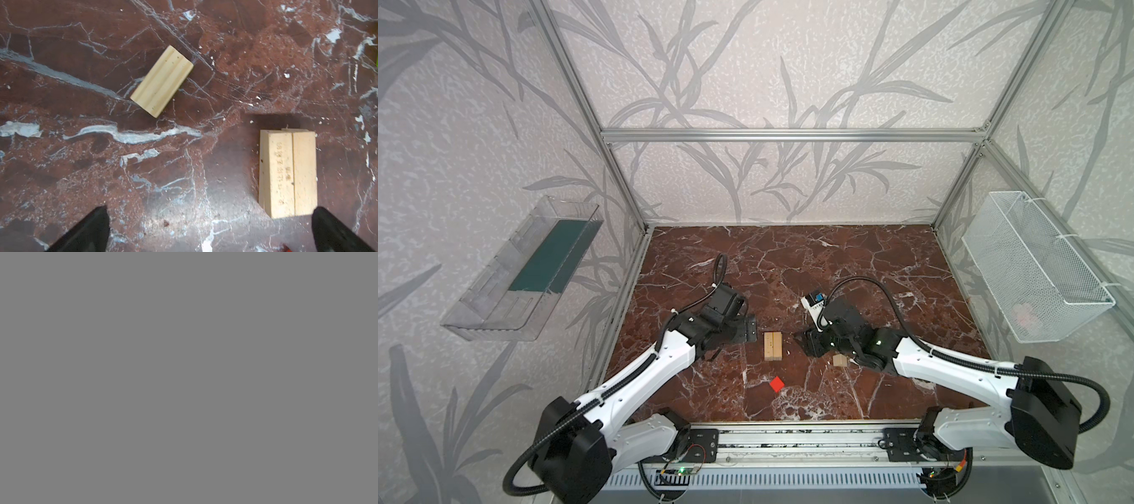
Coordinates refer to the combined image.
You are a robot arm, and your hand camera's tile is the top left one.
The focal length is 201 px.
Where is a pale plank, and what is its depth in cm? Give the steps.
Pixel: (161, 81)
Opposite edges: (142, 108), (183, 55)
Size in pixels = √((183 − 142)² + (108 − 55)²) = 67 px
Real size ≈ 6.0 cm
Depth = focal length × real size ÷ size in pixels = 201 × 6.0 ÷ 67 = 18.0 cm
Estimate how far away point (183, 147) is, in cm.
20.5
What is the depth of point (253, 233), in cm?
21.6
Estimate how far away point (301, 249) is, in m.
0.226
